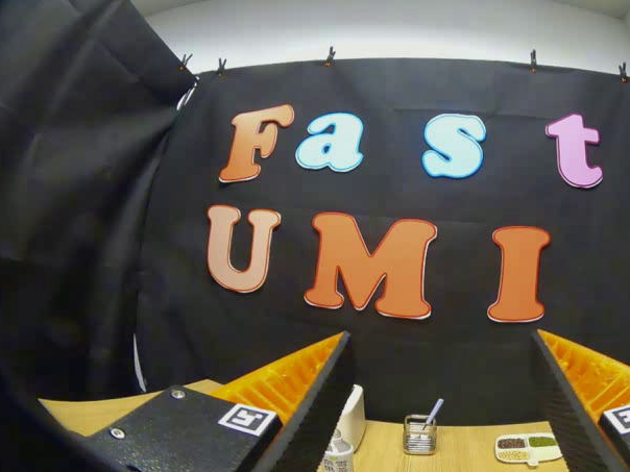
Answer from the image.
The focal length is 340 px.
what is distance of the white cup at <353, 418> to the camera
Somewhere near 64.3 centimetres.
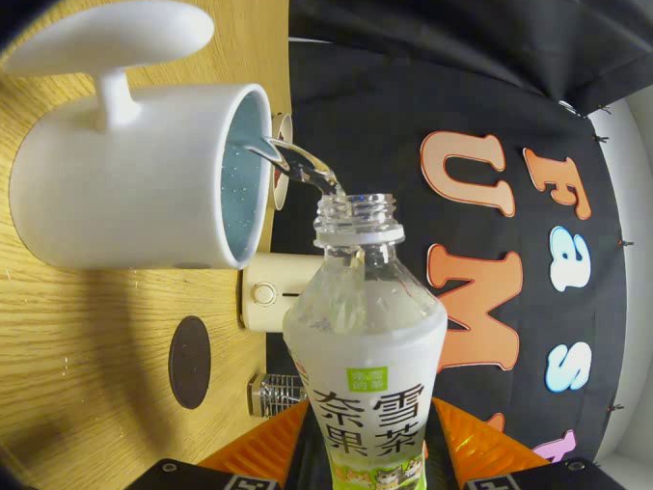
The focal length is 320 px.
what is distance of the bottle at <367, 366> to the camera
Somewhere near 8.3 centimetres.
